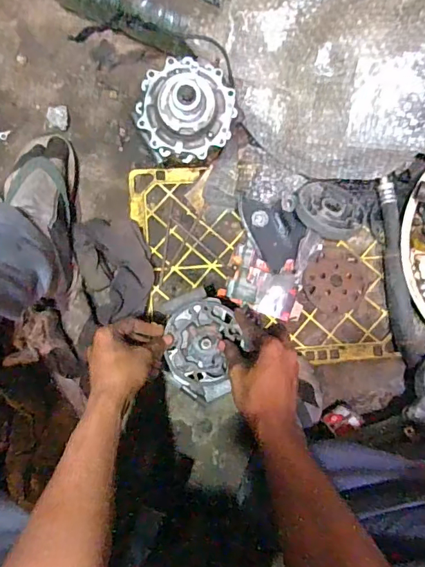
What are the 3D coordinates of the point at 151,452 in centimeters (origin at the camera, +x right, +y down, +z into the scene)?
(-9.3, 25.8, 68.0)

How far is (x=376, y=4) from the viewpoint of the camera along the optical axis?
573 mm

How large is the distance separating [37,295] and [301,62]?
1.538ft

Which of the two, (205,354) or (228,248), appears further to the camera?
(228,248)

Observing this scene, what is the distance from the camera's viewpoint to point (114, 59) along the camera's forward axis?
0.719 metres

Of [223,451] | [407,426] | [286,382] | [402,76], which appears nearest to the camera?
[286,382]

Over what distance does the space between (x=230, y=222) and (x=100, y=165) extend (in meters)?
0.226

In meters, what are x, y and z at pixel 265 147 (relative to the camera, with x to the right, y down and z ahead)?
(0.083, -0.212, 0.698)

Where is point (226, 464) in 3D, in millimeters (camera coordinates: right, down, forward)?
(21, 280, 691)

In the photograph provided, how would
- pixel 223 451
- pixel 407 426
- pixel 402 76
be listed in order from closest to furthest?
1. pixel 402 76
2. pixel 407 426
3. pixel 223 451

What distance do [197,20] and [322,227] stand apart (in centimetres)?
34.8

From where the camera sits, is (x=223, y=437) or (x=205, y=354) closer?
(x=205, y=354)

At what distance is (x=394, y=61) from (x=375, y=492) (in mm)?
512

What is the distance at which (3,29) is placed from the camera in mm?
711

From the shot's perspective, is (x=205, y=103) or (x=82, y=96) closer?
(x=205, y=103)

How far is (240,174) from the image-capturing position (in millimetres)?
707

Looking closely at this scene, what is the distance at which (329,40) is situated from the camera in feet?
1.918

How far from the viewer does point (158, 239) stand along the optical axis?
0.703 meters

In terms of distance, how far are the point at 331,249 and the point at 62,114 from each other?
47.2 centimetres

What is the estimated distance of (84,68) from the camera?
0.718 metres

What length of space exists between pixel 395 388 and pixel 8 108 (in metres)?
0.757

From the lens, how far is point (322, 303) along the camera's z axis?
70.9 cm

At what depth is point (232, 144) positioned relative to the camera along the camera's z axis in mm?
701
